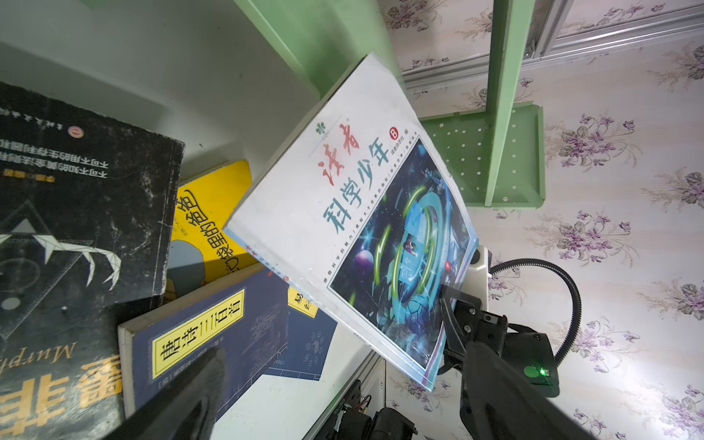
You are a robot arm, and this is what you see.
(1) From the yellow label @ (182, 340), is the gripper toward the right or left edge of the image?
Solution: right
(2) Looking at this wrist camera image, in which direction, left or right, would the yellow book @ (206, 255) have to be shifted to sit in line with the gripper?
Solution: right
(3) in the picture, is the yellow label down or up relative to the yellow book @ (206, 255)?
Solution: down
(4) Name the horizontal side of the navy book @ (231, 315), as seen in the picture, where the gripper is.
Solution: right
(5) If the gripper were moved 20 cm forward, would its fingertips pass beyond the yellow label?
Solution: yes
